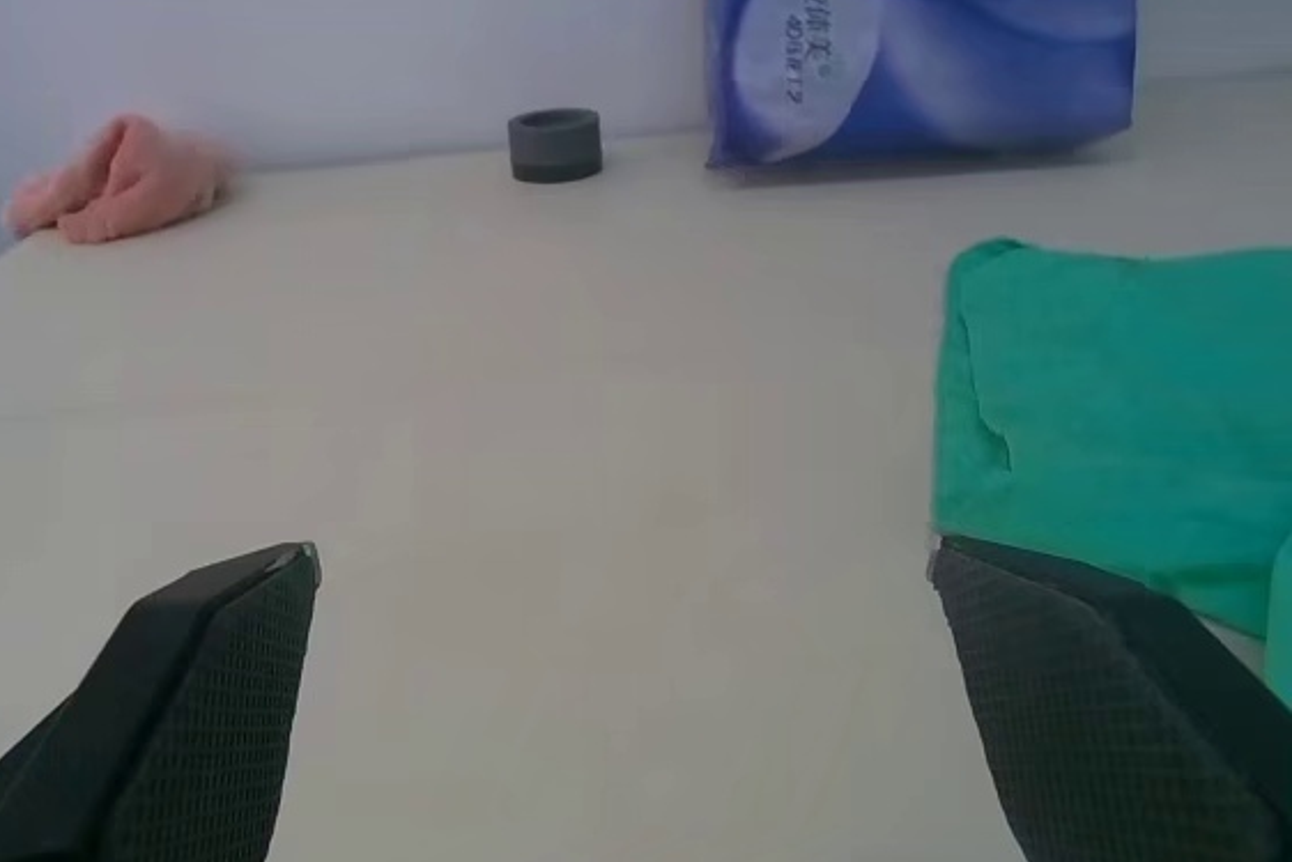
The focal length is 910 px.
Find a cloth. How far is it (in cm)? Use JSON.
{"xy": [139, 175], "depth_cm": 57.9}
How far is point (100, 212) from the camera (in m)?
0.580
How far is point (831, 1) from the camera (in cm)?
50.9
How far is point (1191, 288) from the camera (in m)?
0.362
